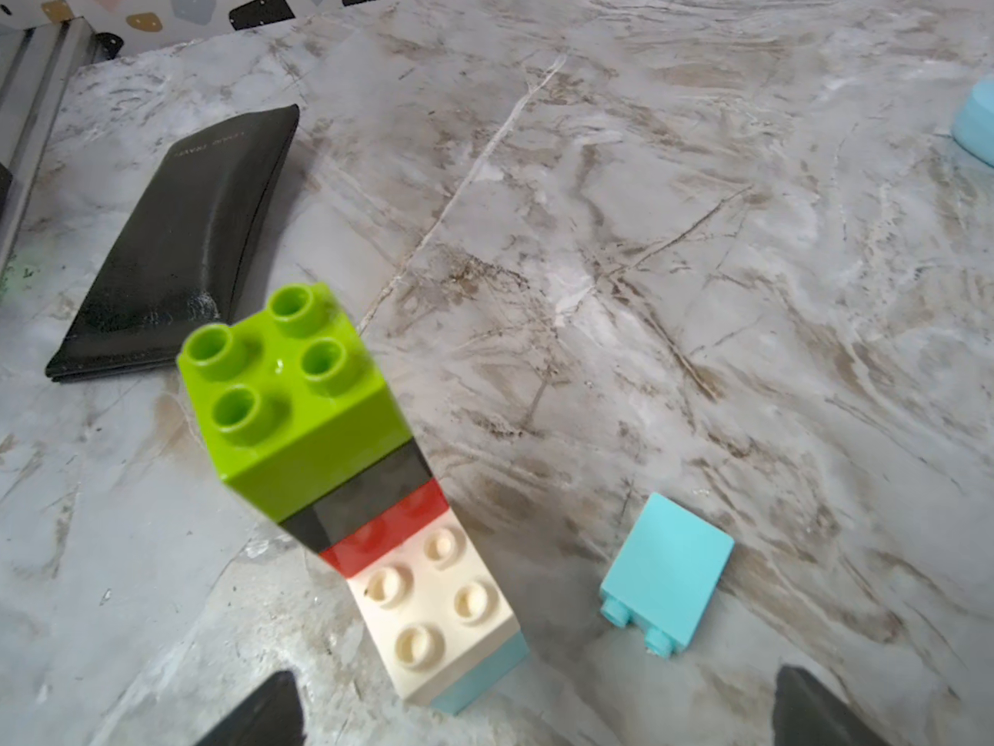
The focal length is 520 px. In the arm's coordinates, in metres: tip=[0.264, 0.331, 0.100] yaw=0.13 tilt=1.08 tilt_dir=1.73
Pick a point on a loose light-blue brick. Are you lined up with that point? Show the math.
Loose light-blue brick: at (666, 575)
Where the gripper would land if it went straight down: (554, 738)
Gap right in the image ~ 0.038 m
Gap up in the image ~ 0.042 m
Image right, in the arm's axes = (cos(yaw), sin(yaw)) = (cos(0.13), sin(0.13)) = (0.992, 0.130)
Image up, in the arm's axes = (-sin(yaw), cos(yaw)) = (-0.130, 0.992)
Move = gap right * image right + gap up * image up = 0.038 * (0.992, 0.130) + 0.042 * (-0.130, 0.992) = (0.032, 0.047) m
Goal = tip + move = (0.264, 0.331) + (0.032, 0.047) = (0.296, 0.378) m
Distance to move = sqrt(0.032**2 + 0.047**2) = 0.057 m
Lined up (within 0.02 m)? 0.057 >= 0.02, so no
